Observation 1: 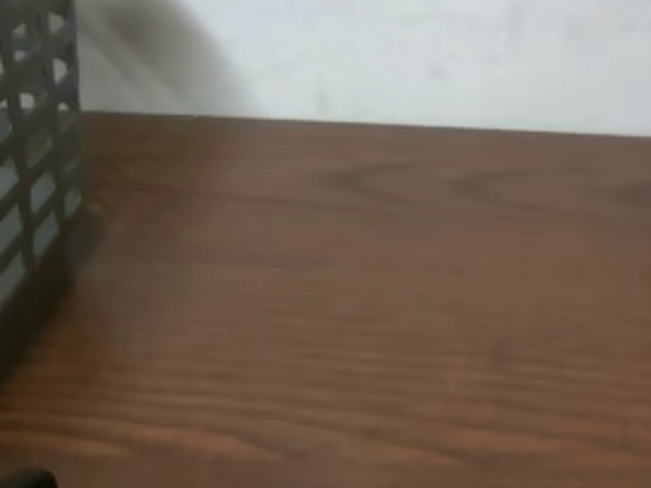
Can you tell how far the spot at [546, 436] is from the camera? The spot at [546, 436] lies at roughly 33.1 centimetres from the camera.
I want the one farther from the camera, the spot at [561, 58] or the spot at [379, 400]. Between the spot at [561, 58] and the spot at [379, 400], the greater distance from the camera belongs to the spot at [561, 58].
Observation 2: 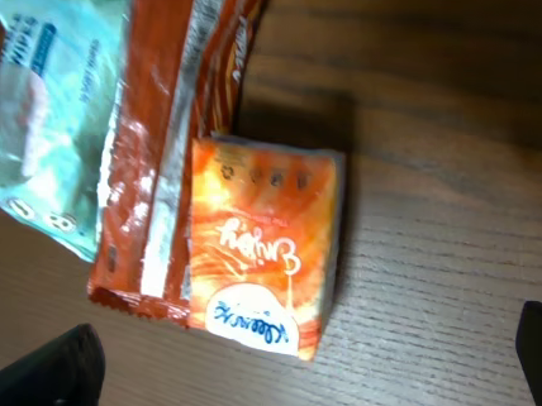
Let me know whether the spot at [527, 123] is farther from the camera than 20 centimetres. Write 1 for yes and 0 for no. 0
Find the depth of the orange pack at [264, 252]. As far as I can tell, the orange pack at [264, 252] is 13.8 centimetres from the camera.
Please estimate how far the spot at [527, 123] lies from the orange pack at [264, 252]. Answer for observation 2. The segment joining the spot at [527, 123] and the orange pack at [264, 252] has a length of 9.6 centimetres.
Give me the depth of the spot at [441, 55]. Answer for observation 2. Along the camera's viewing axis, the spot at [441, 55] is 13.4 centimetres out.
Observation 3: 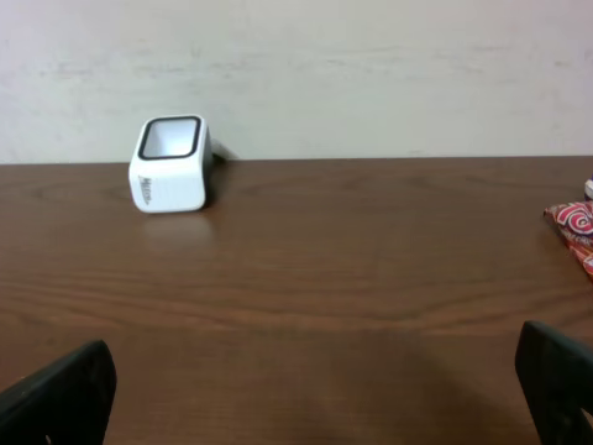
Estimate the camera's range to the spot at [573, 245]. The estimated depth of the spot at [573, 245] from the camera is 37.8 centimetres.
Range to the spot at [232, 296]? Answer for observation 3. Measured from the camera, the spot at [232, 296] is 36.2 centimetres away.
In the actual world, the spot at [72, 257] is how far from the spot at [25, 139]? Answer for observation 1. The actual distance between the spot at [72, 257] and the spot at [25, 139] is close to 10.5 centimetres.
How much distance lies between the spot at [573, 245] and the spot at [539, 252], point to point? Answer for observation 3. The distance separating the spot at [573, 245] and the spot at [539, 252] is roughly 3.1 centimetres.
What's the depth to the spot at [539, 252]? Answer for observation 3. Measured from the camera, the spot at [539, 252] is 38.7 centimetres away.
